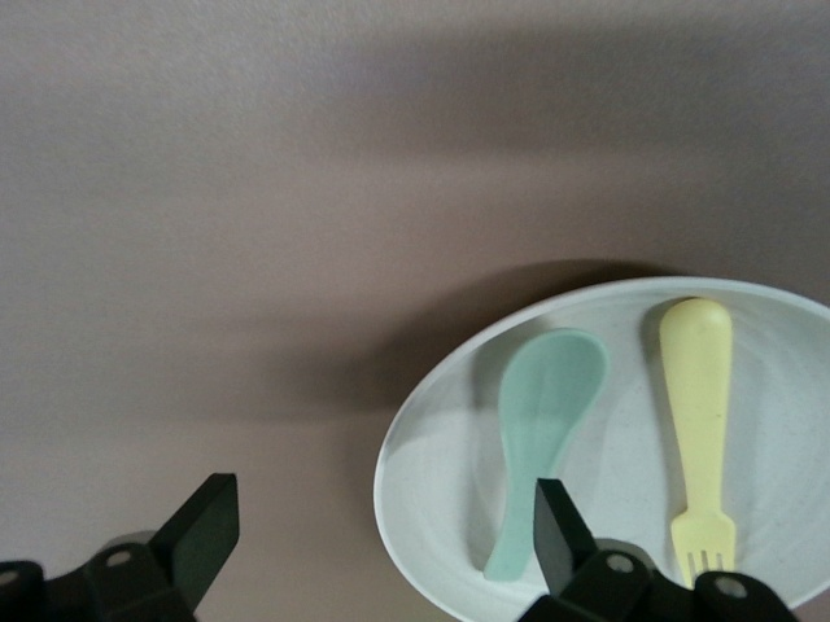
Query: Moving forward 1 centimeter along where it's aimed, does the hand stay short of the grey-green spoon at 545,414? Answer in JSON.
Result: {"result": true}
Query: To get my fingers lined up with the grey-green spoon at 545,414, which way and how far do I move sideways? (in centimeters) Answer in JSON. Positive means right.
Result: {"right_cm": 5.8}
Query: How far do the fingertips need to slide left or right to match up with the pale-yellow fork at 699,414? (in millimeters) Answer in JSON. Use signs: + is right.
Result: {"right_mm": 117}
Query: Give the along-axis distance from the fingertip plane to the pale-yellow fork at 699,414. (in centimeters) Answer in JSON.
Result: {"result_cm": 2.7}
